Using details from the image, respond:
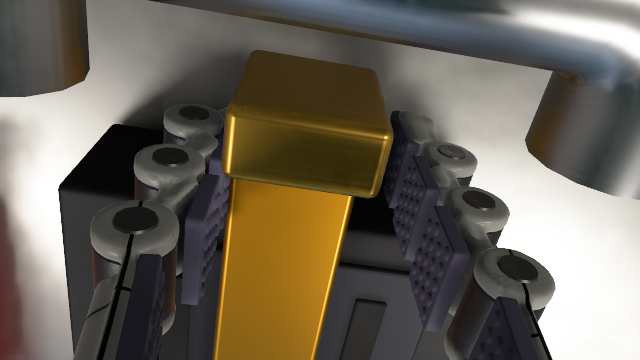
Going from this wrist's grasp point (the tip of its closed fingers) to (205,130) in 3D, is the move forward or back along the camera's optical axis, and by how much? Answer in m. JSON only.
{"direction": "back", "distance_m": 0.022}

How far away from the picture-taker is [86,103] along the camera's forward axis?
18.0cm

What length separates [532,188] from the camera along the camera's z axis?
196 mm

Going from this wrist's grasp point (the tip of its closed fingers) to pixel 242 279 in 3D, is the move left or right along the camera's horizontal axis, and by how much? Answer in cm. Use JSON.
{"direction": "left", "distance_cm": 2.2}

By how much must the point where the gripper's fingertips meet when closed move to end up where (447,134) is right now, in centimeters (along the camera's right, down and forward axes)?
(4.5, -1.0, 3.5)

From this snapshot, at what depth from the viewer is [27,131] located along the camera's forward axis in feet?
0.607

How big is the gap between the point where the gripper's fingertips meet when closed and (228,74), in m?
0.050

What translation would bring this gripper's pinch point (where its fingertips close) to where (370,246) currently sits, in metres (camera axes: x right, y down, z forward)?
(0.015, 0.026, 0.004)

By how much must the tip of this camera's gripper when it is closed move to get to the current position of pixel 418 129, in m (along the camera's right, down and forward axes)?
(0.028, -0.009, 0.001)

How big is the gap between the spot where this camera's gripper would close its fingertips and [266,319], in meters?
0.049

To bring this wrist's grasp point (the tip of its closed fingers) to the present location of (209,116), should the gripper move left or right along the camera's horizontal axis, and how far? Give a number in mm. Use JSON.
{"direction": "left", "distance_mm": 29}

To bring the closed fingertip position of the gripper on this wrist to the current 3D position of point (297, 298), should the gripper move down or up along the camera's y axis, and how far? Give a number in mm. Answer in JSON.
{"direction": "down", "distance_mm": 40}

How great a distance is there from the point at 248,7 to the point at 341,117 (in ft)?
0.089

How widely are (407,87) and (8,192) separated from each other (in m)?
0.155

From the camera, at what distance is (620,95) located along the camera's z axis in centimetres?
6.7

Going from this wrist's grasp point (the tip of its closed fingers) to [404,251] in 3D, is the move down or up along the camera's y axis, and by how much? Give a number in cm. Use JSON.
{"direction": "down", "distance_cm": 2.4}

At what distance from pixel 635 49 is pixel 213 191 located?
0.076 metres

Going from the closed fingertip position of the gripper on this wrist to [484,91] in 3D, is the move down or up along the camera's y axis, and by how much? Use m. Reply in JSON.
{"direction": "up", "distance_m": 0.024}

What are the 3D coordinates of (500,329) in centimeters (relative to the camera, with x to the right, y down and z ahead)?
(3.1, 2.6, 8.9)

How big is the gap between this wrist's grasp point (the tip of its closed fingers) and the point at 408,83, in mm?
48
